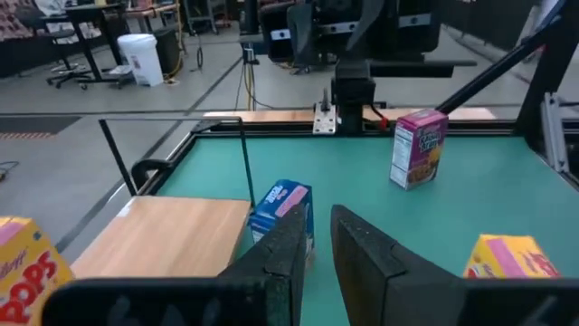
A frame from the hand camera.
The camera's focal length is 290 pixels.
- Give the depth of pixel x=87, y=84 relative to the camera. Answer in metres. Answer in JSON.
- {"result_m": 4.04}
- Does pixel x=273, y=72 appear closer to the camera than pixel x=327, y=43 in this picture? Answer in JSON.
- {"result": false}
- What's the distance from my viewpoint to pixel x=135, y=108? Answer in metres. Answer in JSON.
- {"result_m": 3.23}
- Find the distance between pixel x=38, y=161 and the camera. Answer in metres. Answer in JSON.
- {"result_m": 2.38}
- Looking at this photo, is pixel x=100, y=94 farther from the camera than pixel x=286, y=247? Answer in JSON.
- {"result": true}
- How far off is pixel x=327, y=43 from pixel x=135, y=108? Answer in metres. Answer in JSON.
- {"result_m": 3.45}
